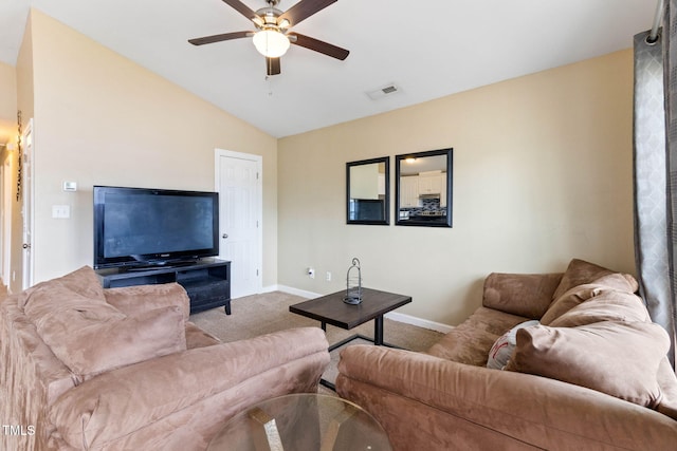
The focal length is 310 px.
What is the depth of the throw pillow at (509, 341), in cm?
137.1
